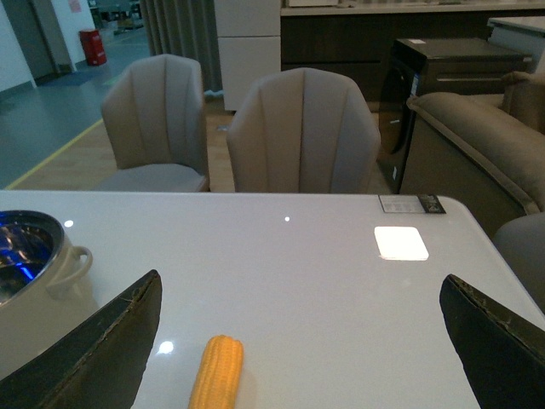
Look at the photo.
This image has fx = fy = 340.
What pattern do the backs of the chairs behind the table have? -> They have vertical seams that divide the upholstery into panels.
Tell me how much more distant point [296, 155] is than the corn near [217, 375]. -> 26.5 inches
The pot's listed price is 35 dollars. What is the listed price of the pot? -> 35 dollars
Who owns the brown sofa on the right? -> I can't tell who owns the sofa from the photo.
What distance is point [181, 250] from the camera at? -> 25.9 inches
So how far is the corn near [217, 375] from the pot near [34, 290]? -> 9.0 inches
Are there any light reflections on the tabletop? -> Yes, there are a few small bright spots of reflected light on the white tabletop.
